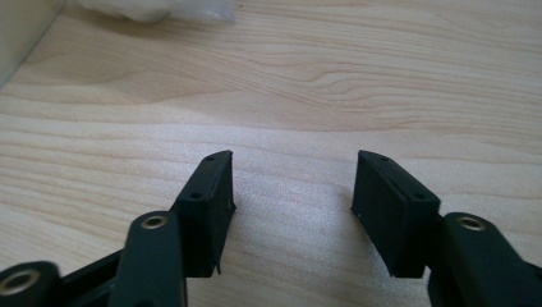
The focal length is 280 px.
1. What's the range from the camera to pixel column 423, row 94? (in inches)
~5.5 inches
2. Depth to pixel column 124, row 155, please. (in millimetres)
~123 millimetres
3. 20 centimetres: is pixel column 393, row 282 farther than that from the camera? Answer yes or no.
No
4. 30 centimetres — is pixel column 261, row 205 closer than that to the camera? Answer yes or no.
Yes
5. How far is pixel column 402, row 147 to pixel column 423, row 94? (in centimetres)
~3.8 centimetres
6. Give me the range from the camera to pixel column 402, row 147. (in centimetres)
~12.4 centimetres
